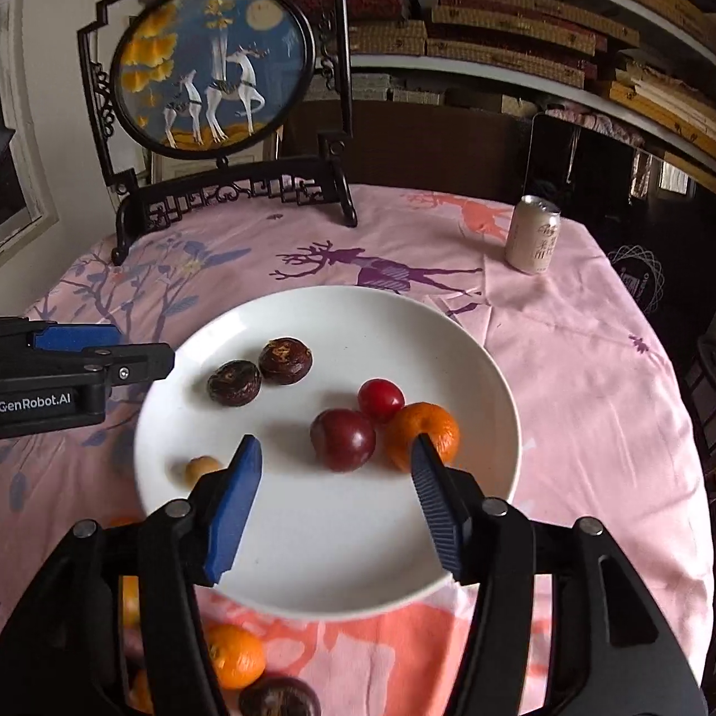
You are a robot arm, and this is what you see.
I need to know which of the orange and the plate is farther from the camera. The orange
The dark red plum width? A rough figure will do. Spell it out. Four centimetres
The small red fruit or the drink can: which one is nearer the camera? The small red fruit
